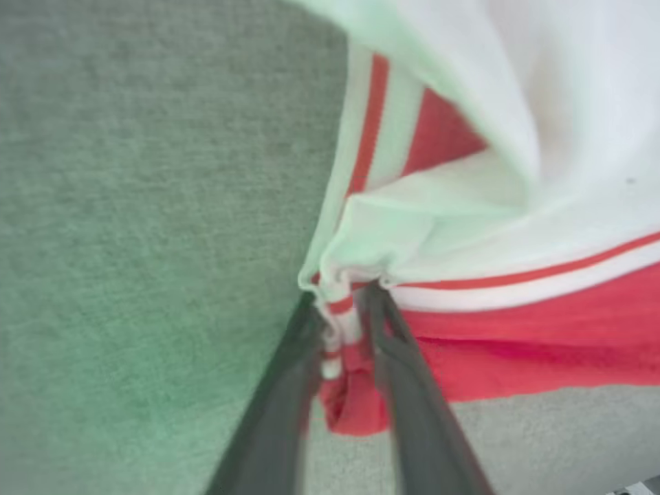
Estimate how far from the lens the spot at [323, 117] is. In m, please.
Close to 0.068m.

Which is closer to where the photo was taken from, the spot at [214, 137] or the spot at [114, 414]?
Should be the spot at [214, 137].

What's the camera's distance to the spot at [249, 202] (m)?
Its depth is about 0.073m.

Give me the range from the camera to the spot at [62, 306]. In m, please.
0.077m.

What's the depth of the spot at [111, 267] in this frame (m)?
The camera is 0.075m from the spot at [111, 267].

Depth reading at the spot at [157, 379] (m)?
0.090m, roughly.

What's the distance between the spot at [214, 137] and the spot at [249, 202] (m)?
My estimate is 0.015m.

In the actual world, the spot at [323, 117] is how far from the spot at [111, 267] (m)?
Around 0.055m.

